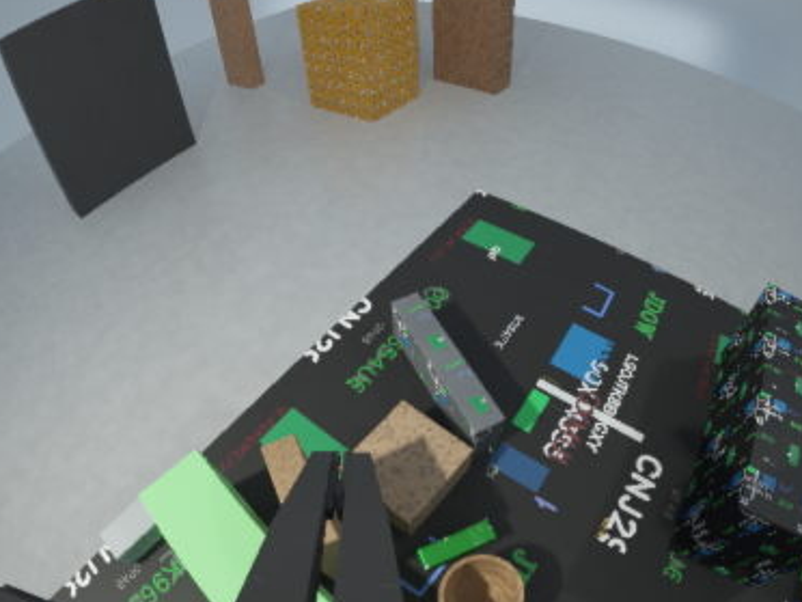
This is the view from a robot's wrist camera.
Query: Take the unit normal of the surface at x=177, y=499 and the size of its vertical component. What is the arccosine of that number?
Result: 0°
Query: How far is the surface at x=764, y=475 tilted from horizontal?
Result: 0°
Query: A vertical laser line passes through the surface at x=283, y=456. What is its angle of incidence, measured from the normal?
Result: 0°
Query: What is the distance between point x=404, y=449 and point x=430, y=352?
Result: 3 inches
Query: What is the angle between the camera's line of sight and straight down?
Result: 42°
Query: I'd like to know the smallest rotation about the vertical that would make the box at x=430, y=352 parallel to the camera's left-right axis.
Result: 64°
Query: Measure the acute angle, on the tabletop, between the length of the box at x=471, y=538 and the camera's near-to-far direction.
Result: 69°
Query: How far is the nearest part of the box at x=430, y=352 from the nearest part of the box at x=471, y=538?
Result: 2 inches
